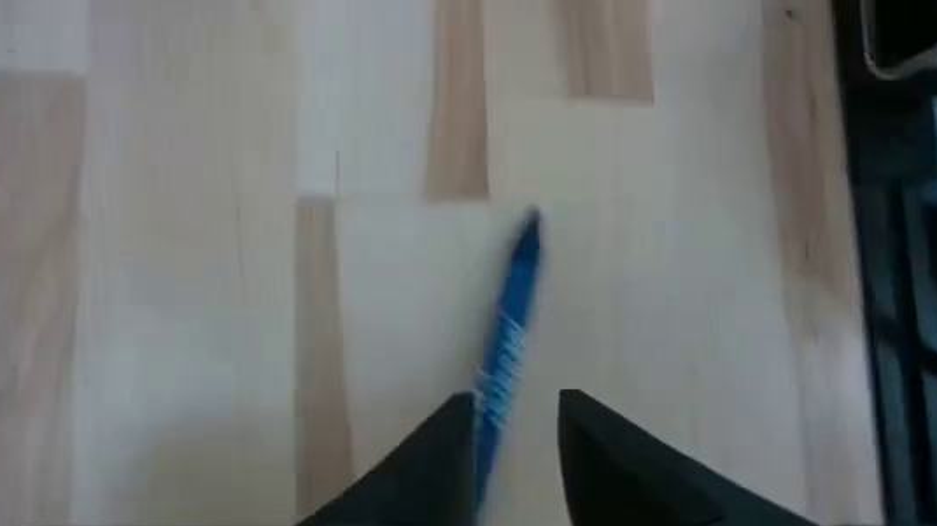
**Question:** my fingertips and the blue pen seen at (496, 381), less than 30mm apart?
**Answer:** yes

